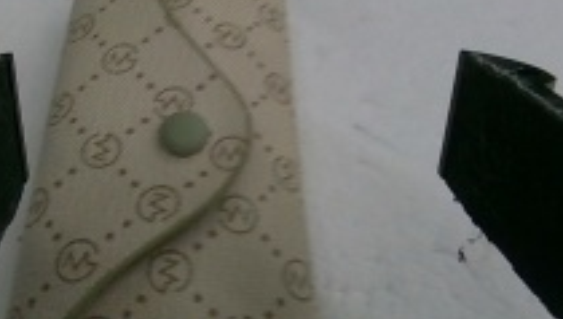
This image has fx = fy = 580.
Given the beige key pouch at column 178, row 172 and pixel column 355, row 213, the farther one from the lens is pixel column 355, row 213.
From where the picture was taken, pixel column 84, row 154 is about 118 mm away.
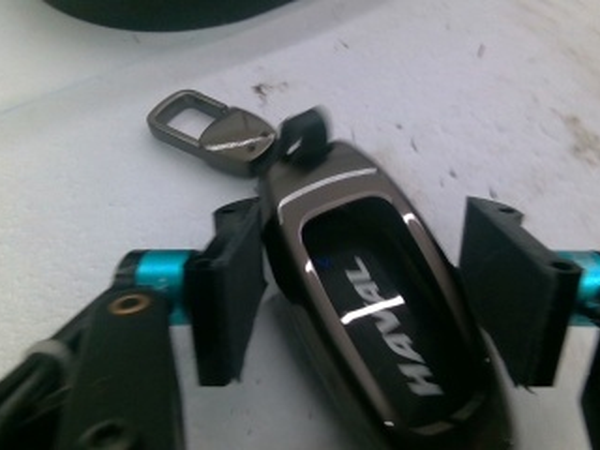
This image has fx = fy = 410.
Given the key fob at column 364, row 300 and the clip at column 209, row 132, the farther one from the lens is the clip.
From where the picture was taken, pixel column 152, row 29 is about 166 mm away.
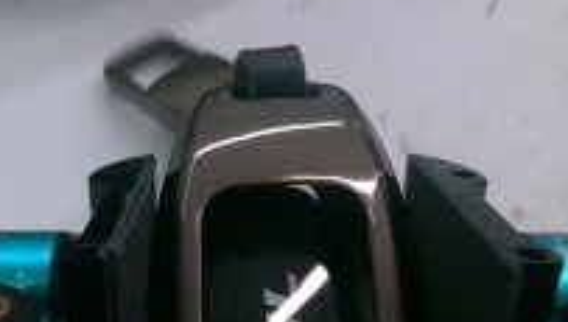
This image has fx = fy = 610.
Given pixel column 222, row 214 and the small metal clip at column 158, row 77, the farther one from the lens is the small metal clip at column 158, row 77.
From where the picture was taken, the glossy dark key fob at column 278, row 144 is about 99 mm away.
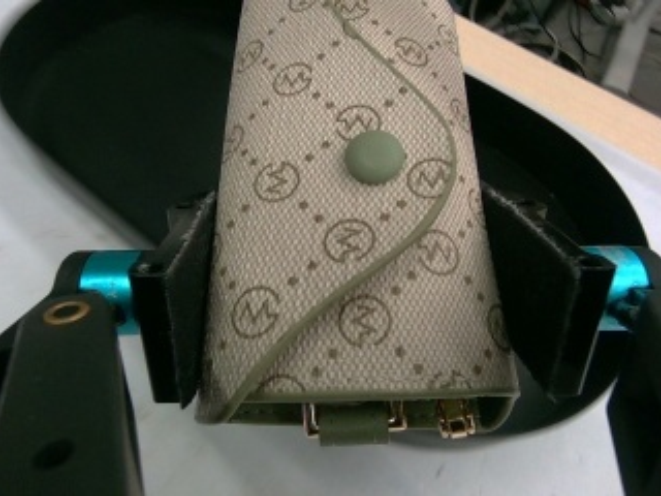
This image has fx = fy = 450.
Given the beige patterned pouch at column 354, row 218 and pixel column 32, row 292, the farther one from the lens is pixel column 32, row 292.
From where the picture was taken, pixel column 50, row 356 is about 60 mm away.
